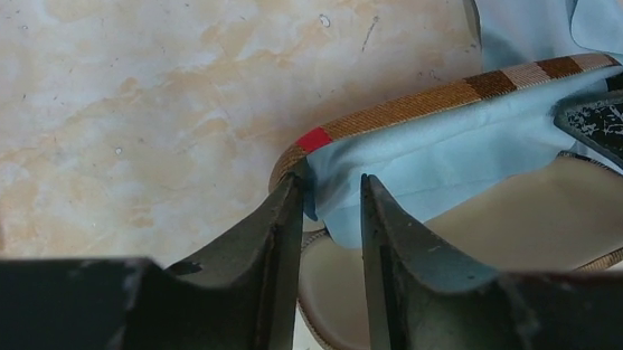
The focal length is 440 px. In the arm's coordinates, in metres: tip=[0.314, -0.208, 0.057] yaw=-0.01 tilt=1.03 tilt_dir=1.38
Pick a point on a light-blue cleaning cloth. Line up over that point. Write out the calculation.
Light-blue cleaning cloth: pixel (545, 3)
Spot straight below the gripper: (327, 186)
Offset right in the image: about 0.129 m
Offset up in the image: about 0.097 m
Image right, in the arm's axes = (cos(yaw), sin(yaw)) = (cos(-0.01), sin(-0.01)) = (1.000, -0.010)
Image up, in the arm's axes = (-sin(yaw), cos(yaw)) = (0.010, 1.000)
Move = offset right * image right + offset up * image up = 0.129 * (1.000, -0.010) + 0.097 * (0.010, 1.000) = (0.130, 0.096) m
Goal = tip + move = (0.314, -0.208) + (0.130, 0.096) = (0.444, -0.112) m
Length of the move = sqrt(0.130^2 + 0.096^2) = 0.162 m
Lined up before moving (within 0.02 m)? 0.162 >= 0.02, so no
